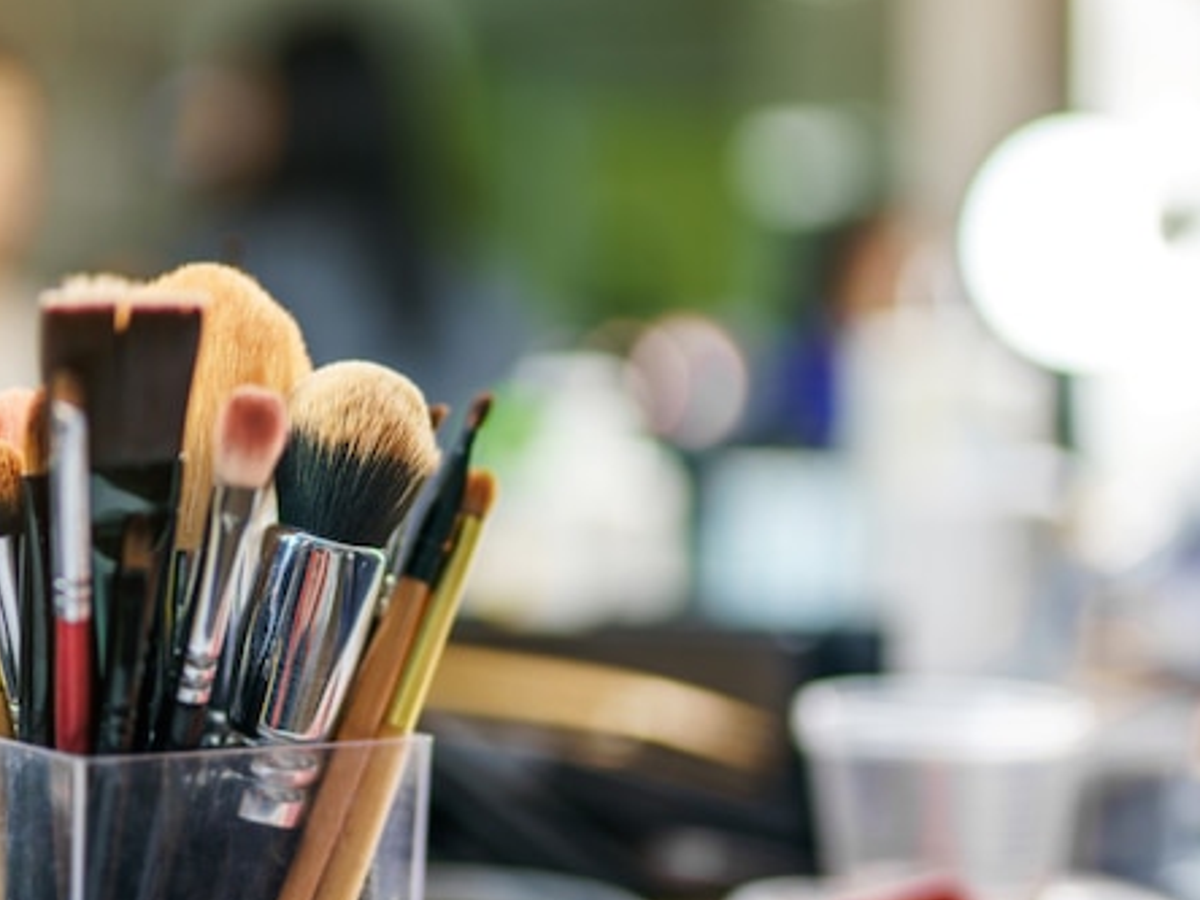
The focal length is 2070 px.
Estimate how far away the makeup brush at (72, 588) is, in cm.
36.9
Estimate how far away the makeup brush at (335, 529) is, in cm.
39.4
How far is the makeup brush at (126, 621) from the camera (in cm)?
37.7
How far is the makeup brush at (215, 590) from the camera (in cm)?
38.1
